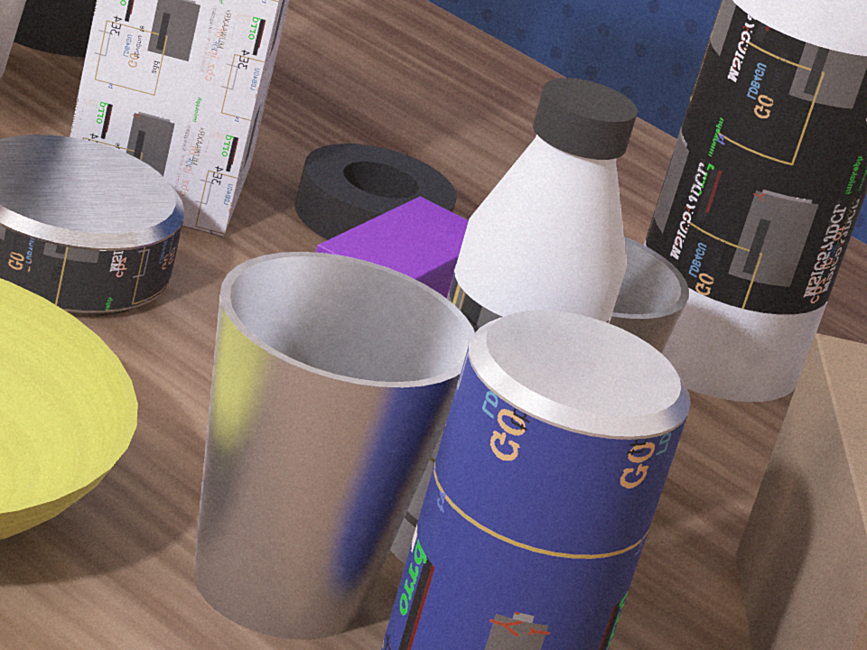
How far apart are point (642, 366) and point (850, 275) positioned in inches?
16.35

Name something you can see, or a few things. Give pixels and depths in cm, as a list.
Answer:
- can [85,224]: 93.2 cm

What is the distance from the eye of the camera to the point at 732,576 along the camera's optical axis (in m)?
0.897

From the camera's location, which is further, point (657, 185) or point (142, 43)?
point (657, 185)

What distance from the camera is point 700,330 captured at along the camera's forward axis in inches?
39.37

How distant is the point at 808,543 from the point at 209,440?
192 mm

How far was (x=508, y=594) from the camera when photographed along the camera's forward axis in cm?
74.1

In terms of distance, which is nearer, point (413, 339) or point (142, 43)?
point (413, 339)

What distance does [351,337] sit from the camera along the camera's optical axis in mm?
819

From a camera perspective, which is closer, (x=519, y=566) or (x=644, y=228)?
(x=519, y=566)

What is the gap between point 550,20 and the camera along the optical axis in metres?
1.605

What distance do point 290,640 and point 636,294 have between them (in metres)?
0.197

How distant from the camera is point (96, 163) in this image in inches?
38.45

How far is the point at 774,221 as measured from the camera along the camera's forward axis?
3.197 feet

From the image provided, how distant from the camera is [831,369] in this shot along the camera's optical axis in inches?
33.27

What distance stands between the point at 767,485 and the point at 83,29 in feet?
1.355

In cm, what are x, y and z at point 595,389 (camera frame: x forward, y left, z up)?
(72.9, -4.6, -1.8)

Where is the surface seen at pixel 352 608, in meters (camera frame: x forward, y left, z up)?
(0.806, 0.025, -0.088)
